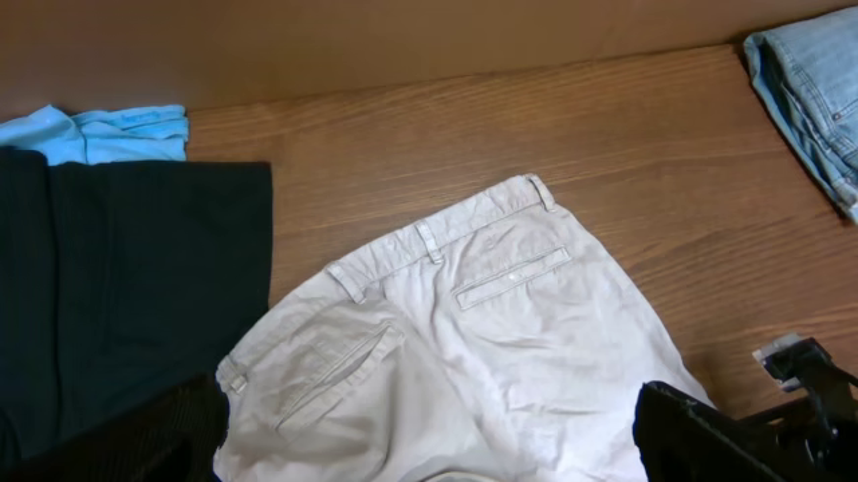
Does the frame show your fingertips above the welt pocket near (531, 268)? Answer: No
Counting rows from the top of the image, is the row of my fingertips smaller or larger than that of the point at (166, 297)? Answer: Larger
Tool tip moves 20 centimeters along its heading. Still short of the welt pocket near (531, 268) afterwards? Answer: Yes
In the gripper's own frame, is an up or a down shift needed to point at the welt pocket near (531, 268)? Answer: Down
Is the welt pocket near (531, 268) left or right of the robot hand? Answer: right
